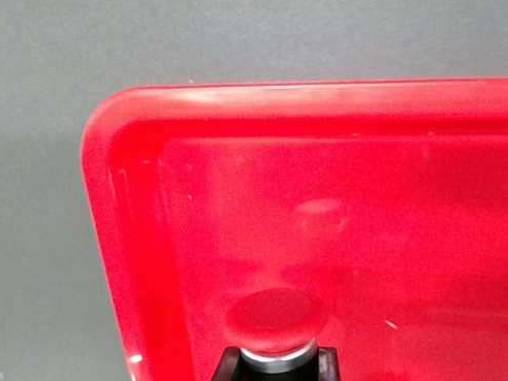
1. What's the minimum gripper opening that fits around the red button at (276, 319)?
0.036 m
